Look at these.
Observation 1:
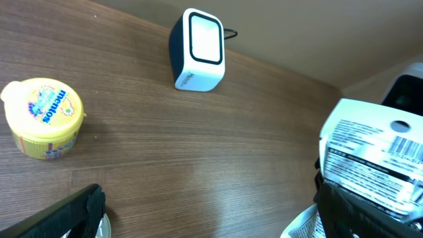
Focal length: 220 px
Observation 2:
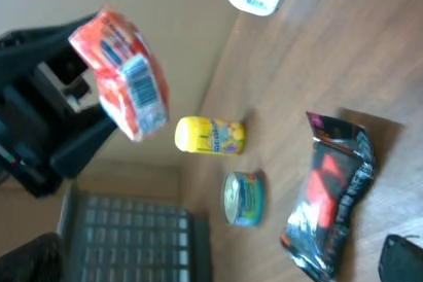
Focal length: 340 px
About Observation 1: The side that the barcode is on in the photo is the right.
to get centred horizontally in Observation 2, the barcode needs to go right.
